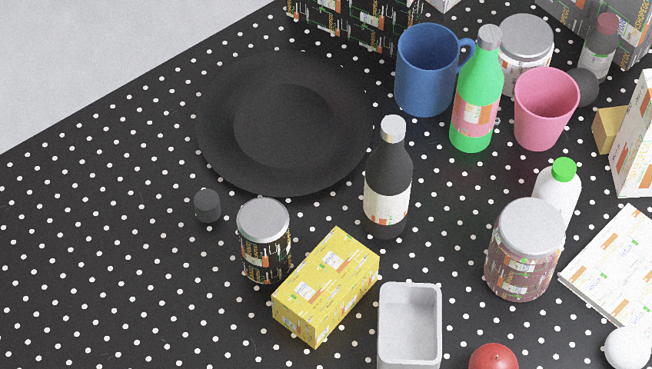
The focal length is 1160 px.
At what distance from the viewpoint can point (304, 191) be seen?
159.2cm

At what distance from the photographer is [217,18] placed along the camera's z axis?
2.870 metres

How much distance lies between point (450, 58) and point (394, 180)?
28.6 centimetres

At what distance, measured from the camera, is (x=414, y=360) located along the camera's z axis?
1424mm

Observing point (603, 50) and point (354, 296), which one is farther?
point (603, 50)

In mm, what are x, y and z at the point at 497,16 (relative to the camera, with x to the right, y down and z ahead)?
(262, -256, 1772)

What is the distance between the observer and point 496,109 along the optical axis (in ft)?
5.166

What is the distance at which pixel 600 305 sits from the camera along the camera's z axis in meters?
1.503

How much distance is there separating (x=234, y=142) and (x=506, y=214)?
0.420 m

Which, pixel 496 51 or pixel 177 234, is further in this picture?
pixel 177 234

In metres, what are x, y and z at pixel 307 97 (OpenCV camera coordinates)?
(-0.027, -0.126, 1.687)

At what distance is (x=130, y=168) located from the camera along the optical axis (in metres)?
1.626

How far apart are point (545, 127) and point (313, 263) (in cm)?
37.3

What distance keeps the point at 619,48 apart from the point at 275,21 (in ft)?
1.676

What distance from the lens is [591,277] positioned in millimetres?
1524

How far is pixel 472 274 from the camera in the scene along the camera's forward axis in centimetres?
154.4

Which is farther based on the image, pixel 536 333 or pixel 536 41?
pixel 536 41
